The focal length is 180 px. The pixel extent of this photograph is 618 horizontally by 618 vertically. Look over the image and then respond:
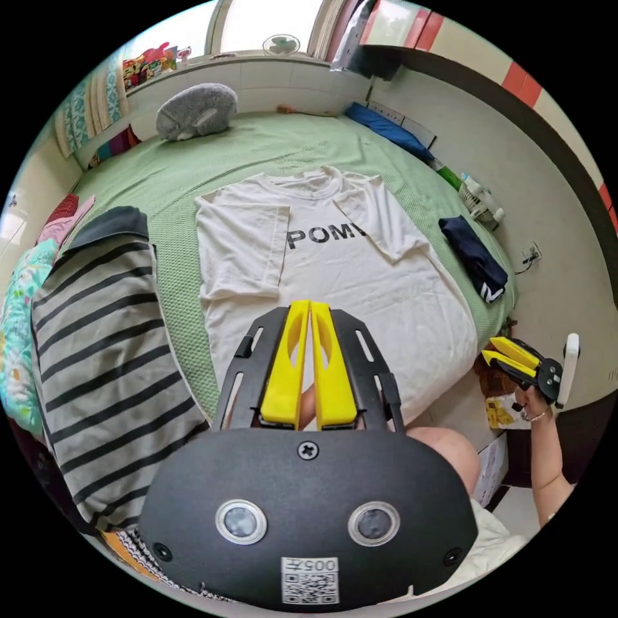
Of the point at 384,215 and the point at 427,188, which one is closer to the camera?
the point at 384,215

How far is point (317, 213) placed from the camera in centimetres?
36.9

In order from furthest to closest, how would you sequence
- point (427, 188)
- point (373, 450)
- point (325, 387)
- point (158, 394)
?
point (427, 188), point (158, 394), point (325, 387), point (373, 450)

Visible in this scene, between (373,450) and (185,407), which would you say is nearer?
(373,450)

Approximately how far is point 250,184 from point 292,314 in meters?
0.439

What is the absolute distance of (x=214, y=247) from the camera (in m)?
0.289

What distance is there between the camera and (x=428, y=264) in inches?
14.52

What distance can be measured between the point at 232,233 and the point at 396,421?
36.8 cm

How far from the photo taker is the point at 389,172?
519mm

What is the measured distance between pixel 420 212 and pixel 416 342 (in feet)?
1.361

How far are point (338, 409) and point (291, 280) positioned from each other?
0.873 feet

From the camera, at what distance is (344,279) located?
32.4cm

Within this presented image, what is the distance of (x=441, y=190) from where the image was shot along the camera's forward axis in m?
0.587

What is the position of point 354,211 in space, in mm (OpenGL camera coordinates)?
(102, 244, -386)

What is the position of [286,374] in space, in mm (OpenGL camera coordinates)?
(-11, -27, -76)

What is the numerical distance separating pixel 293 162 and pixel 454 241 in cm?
54.2

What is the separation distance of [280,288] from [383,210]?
339 mm

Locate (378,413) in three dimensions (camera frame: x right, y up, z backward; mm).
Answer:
(26, -39, -62)

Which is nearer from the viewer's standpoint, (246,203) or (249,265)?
(249,265)

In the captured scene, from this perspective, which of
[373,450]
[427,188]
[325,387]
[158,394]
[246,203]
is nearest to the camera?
[373,450]

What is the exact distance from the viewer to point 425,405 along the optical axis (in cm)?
29.8

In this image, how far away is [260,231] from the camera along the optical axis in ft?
1.064

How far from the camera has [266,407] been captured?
0.211 ft
